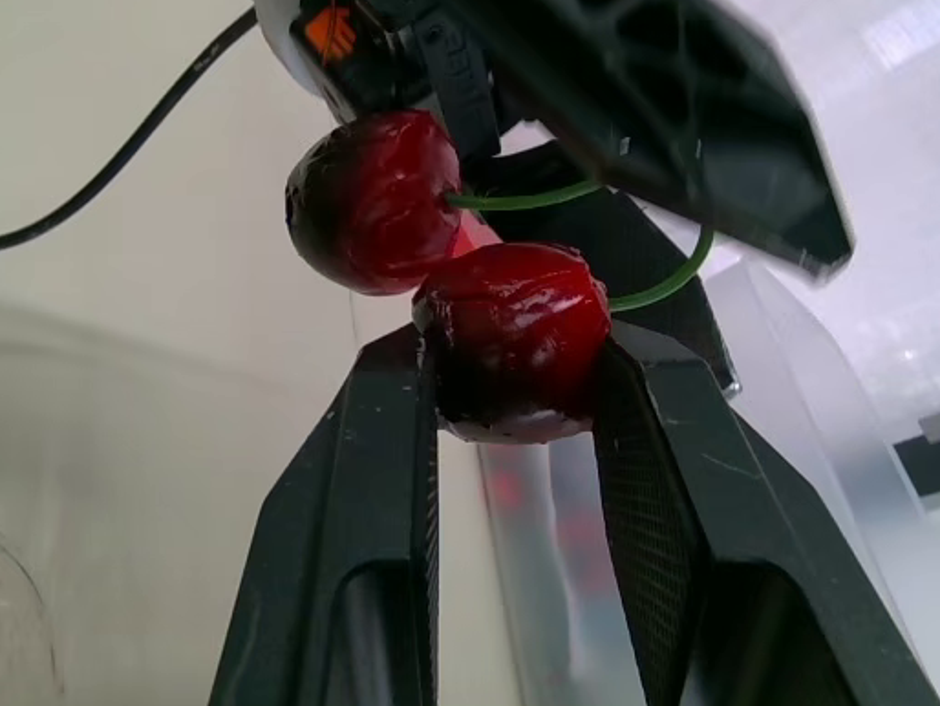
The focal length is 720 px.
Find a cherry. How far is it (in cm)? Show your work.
Position in the image: (373, 220)
Edge pixels: (373, 116), (373, 293)
Size in pixels = 293 − 116 = 177 px
Physical size ≈ 2.8 cm
Depth = focal length × physical size ÷ size in pixels = 720 × 2.8 ÷ 177 = 11.4 cm
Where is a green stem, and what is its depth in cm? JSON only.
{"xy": [470, 202], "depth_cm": 11.3}
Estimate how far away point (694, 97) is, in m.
0.080
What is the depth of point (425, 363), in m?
0.083
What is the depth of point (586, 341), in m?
0.087
